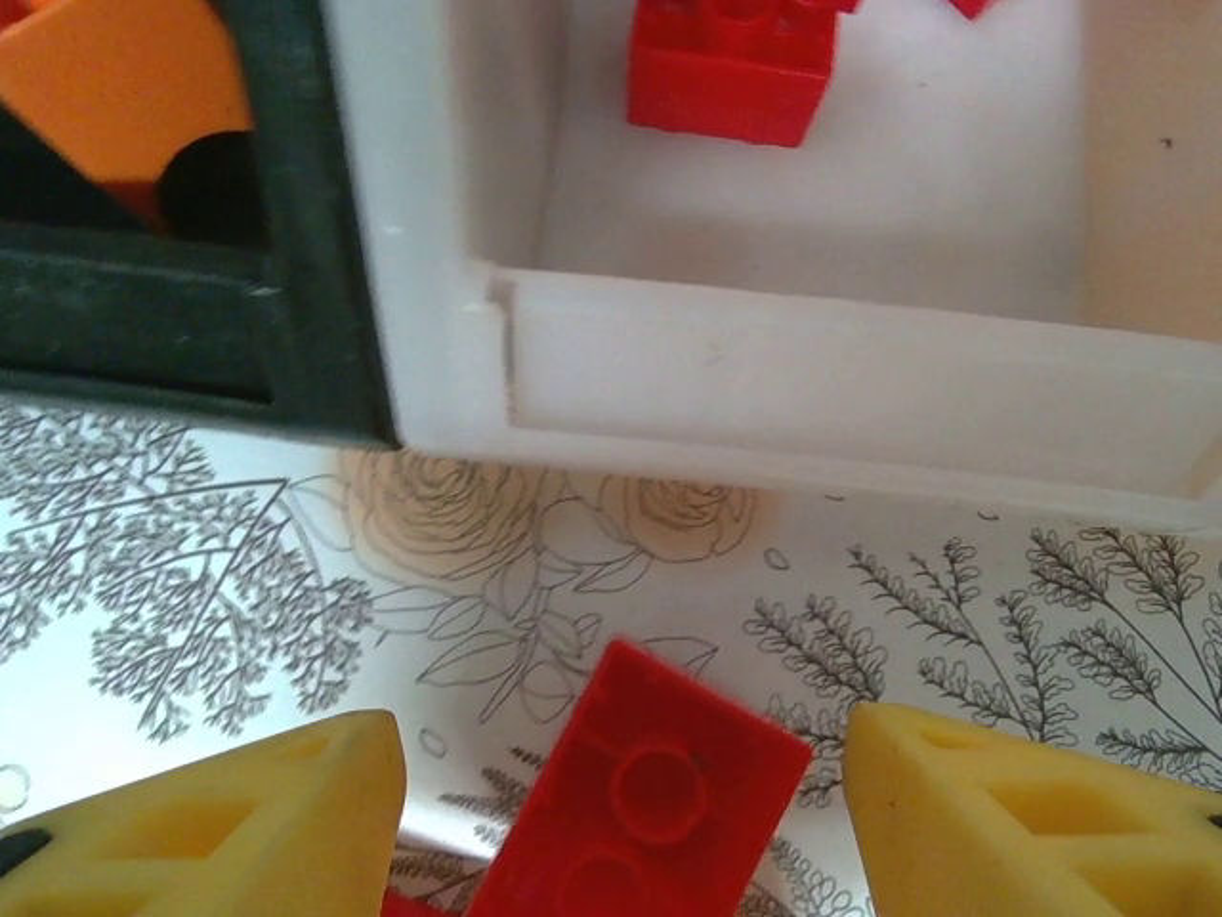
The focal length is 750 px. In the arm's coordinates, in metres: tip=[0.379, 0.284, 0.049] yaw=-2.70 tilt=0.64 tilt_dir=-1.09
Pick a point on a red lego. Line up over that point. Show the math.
Red lego: pixel (663, 791)
Going straight down, the gripper lands at: (627, 728)
Offset right in the picture ~ 0.005 m
Offset up in the picture ~ -0.008 m
Picture right, in the arm's axes = (cos(yaw), sin(yaw)) = (cos(-2.70), sin(-2.70)) = (-0.904, -0.427)
Picture up, in the arm's axes = (-sin(yaw), cos(yaw)) = (0.427, -0.904)
Move = offset right * picture right + offset up * picture up = 0.005 * (-0.904, -0.427) + (-0.008) * (0.427, -0.904) = (-0.008, 0.005) m
Goal = tip + move = (0.379, 0.284) + (-0.008, 0.005) = (0.371, 0.289) m
Length of the move = sqrt((-0.008)**2 + 0.005**2) = 0.009 m
Lined up before moving (within 0.02 m)? 0.009 < 0.02, so yes
